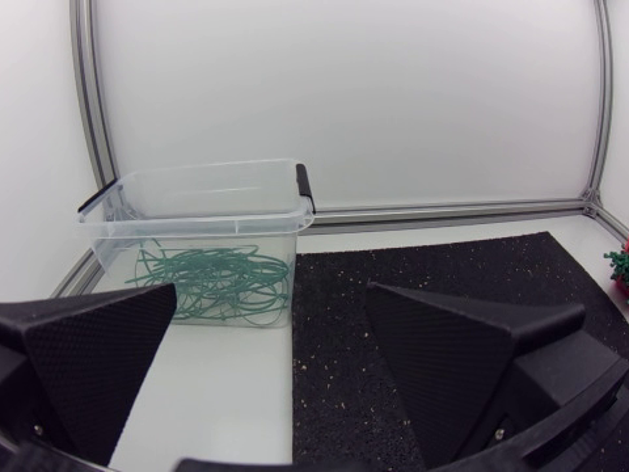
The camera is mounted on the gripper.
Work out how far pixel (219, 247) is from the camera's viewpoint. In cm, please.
29.3

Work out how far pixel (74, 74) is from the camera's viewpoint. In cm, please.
35.4

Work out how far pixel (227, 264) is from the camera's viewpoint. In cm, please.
30.9

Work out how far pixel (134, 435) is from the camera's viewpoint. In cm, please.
22.0

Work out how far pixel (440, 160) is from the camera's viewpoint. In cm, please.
58.2

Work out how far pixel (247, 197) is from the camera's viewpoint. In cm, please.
45.0

